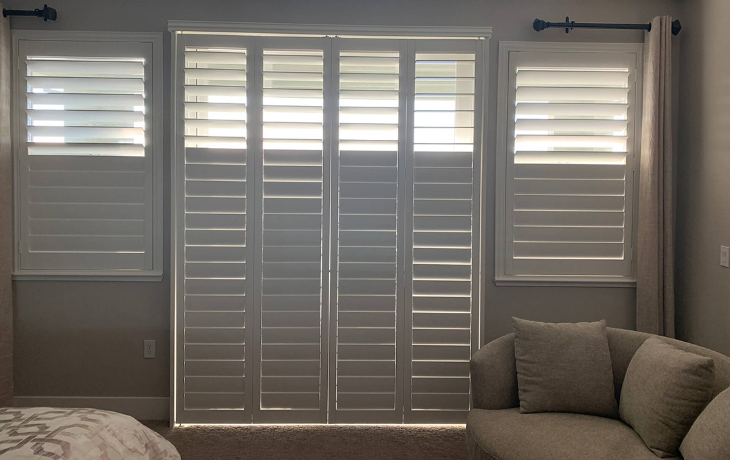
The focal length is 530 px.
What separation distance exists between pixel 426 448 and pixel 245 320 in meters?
1.19

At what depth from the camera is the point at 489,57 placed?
2949 mm

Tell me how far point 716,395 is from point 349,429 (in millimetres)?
1767

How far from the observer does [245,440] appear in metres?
2.81

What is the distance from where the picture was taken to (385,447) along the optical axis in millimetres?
2752

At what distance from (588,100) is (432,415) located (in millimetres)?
1984

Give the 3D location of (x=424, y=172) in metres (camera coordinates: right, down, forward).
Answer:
(0.33, -0.32, 2.91)

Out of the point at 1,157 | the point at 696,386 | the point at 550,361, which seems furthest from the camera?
the point at 1,157

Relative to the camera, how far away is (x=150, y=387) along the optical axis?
3080 mm

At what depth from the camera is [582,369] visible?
222cm

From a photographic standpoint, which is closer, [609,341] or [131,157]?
[609,341]

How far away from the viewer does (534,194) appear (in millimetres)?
2967

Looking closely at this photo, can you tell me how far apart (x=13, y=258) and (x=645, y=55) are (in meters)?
3.71

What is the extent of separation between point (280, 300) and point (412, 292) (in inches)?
28.9

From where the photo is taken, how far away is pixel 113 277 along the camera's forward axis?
2998mm

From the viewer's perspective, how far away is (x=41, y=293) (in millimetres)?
3014

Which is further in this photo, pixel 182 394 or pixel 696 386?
pixel 182 394

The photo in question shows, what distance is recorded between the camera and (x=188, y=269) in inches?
115

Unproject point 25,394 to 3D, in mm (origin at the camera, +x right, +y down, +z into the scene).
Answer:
(-1963, 953, 3051)

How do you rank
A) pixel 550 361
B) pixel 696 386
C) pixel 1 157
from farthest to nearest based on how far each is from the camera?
pixel 1 157 → pixel 550 361 → pixel 696 386

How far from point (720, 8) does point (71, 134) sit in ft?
11.3

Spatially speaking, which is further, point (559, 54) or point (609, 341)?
point (559, 54)

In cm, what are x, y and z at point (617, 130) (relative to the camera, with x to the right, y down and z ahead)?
(142, -56, 297)
